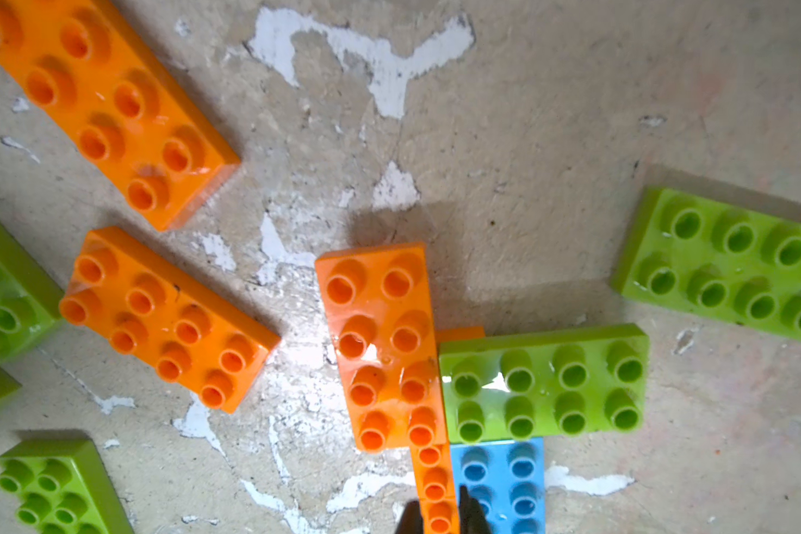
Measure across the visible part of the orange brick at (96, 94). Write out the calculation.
Real span ≈ 3.3 cm
Opposite edges: (61, 128), (147, 47)
Apparent span = √((147 − 61)² + (128 − 47)²) = 118 px
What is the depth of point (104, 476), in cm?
15.8
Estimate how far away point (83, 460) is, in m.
0.15
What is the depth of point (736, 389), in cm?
13.7
